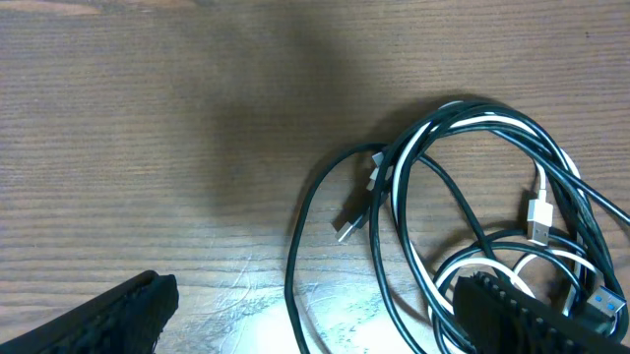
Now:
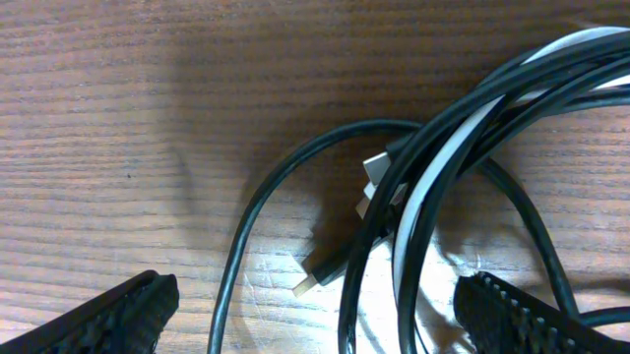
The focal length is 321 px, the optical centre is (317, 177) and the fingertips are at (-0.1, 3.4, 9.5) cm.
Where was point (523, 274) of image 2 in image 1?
[455, 222]
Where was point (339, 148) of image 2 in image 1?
[353, 157]
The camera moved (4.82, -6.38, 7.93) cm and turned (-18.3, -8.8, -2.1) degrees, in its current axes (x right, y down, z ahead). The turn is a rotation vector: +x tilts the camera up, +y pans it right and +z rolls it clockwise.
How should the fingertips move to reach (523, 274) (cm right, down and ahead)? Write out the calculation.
Match in image 1: (455, 222)
Lens distortion: small
Corrected for the turn = (455, 222) rotated by (18.3, 8.8, 2.1) degrees = (519, 124)
Shift in y = 124 - 274 = -150 px
Pixels from centre = 124 - 177 = -53 px
Depth = (focal length × move down - pixels from centre × move ahead) / shift = (321 × (-6.38) - (-53) × 7.93) / (-150) = (-2047.98 - (-420.29)) / (-150) = -1627.69 / (-150) = 10.9 cm
Right of the camera = (x - centre x) × depth / focal length = (523 - 317) × 10.9 / 321 = 7.0 cm
Down from the camera = (y - centre y) × depth / focal length = (274 - 177) × 10.9 / 321 = 3.3 cm
Offset = (right, down, depth) - fingertips = (7.0, 3.3, 10.9) - (-0.1, 3.4, 9.5) = (7.1, -0.1, 1.4) cm
Between the fingers? no
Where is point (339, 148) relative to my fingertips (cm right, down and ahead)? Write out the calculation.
Match in image 1: (353, 157)
Lens distortion: small
Corrected for the turn = (353, 157) rotated by (18.3, 8.8, 2.1) degrees = (412, 48)
Shift in y = 48 - 148 = -100 px
Pixels from centre = 48 - 177 = -129 px
Depth = (focal length × move down - pixels from centre × move ahead) / shift = (321 × (-6.38) - (-129) × 7.93) / (-100) = (-2047.98 - (-1022.97)) / (-100) = -1025.01 / (-100) = 10.3 cm
Right of the camera = (x - centre x) × depth / focal length = (339 - 317) × 10.3 / 321 = 0.7 cm
Down from the camera = (y - centre y) × depth / focal length = (148 - 177) × 10.3 / 321 = -0.9 cm
Offset = (right, down, depth) - fingertips = (0.7, -0.9, 10.3) - (-0.1, 3.4, 9.5) = (0.8, -4.3, 0.8) cm
Between the fingers? no
